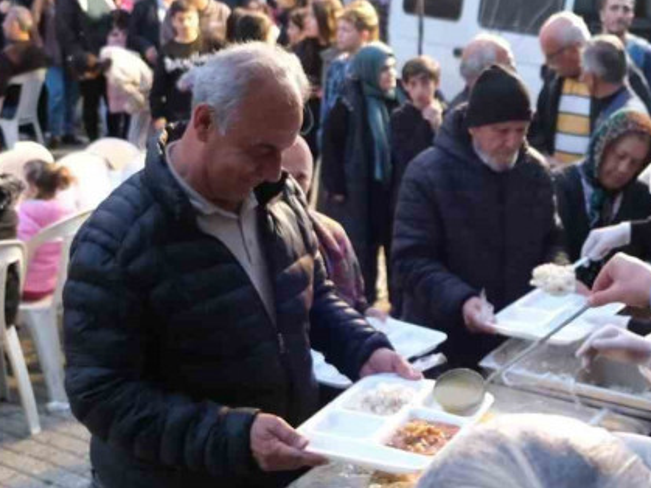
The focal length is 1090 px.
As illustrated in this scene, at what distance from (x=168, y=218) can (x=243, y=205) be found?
0.80 feet

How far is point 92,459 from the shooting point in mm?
2718

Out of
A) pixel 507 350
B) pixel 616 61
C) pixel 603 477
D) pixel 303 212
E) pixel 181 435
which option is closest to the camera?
pixel 603 477

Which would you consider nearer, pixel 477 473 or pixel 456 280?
pixel 477 473

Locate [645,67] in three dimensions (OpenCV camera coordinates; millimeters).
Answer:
(2067, -1140, 6869)

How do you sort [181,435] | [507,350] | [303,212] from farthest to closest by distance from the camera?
[507,350]
[303,212]
[181,435]

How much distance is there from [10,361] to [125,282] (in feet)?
12.2

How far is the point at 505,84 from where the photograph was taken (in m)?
3.98

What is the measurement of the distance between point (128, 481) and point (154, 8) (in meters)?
9.21

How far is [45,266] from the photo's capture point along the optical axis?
5.76 meters

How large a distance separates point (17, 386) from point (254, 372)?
3.41 meters

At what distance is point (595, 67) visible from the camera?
551 centimetres

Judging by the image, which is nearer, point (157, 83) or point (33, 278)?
point (33, 278)

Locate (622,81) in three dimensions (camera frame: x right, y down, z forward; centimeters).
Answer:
(155, -85, 557)

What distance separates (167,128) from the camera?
2725 millimetres

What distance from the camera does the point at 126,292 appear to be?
7.90 ft

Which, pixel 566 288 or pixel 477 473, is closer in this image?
pixel 477 473

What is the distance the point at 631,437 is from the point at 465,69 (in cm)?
369

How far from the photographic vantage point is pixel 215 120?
247 cm

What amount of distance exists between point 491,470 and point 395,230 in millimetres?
3120

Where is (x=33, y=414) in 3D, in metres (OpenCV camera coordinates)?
(-1.41, 0.82, 5.40)

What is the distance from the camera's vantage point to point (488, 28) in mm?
9627

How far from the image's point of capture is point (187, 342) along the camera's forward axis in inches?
98.5
